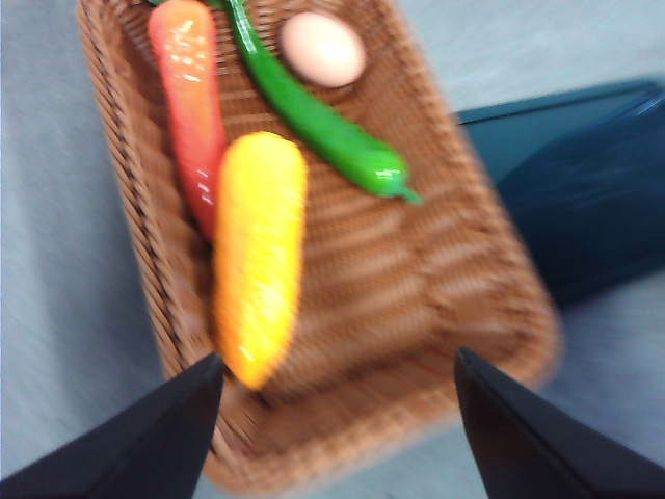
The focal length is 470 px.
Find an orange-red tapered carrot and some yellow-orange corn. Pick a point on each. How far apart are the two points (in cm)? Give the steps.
Orange-red tapered carrot: at (181, 26), depth: about 27.5 cm
Yellow-orange corn: at (262, 187), depth: about 25.7 cm
Offset in the image plane: about 10.8 cm
Depth offset = 27.5 - 25.7 = 1.8 cm
Distance = sqrt(offset in the image plane^2 + depth offset^2) = sqrt(10.8^2 + 1.8^2) = 10.9 cm
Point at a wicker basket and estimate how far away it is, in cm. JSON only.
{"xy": [407, 283], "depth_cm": 30.8}
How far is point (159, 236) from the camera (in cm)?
23.2
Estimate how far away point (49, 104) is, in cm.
31.4
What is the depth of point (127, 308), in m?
0.279
